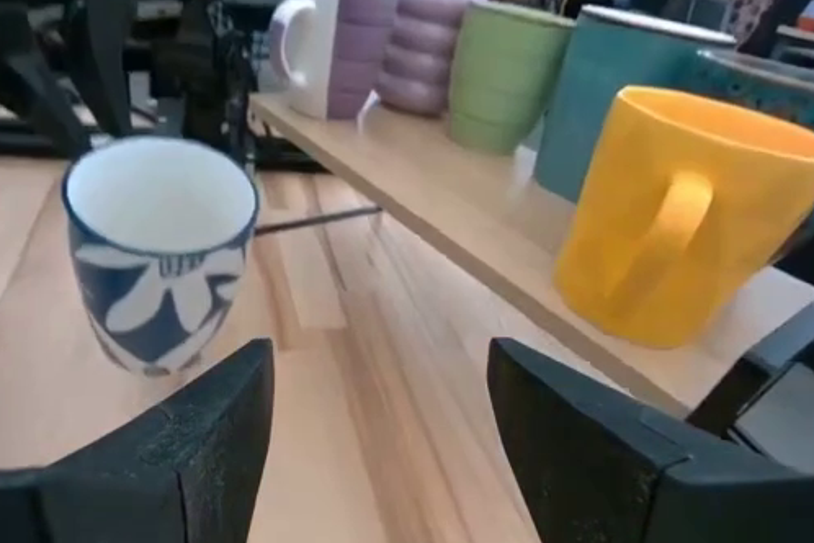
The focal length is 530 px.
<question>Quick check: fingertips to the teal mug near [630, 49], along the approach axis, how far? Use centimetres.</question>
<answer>Around 24.5cm.</answer>
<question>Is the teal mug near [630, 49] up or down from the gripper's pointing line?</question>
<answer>Up.</answer>
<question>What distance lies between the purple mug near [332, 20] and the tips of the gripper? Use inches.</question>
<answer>Around 13.1in.</answer>
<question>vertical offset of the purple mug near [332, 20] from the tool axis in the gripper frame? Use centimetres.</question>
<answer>Up: 8.8cm.</answer>
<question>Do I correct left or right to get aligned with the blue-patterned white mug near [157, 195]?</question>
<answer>Left.</answer>
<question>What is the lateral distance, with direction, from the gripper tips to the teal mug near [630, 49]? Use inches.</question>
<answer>Right: 6.5in.</answer>
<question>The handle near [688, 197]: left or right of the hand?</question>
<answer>Right.</answer>
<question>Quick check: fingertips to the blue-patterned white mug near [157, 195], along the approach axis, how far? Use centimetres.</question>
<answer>Around 15.9cm.</answer>
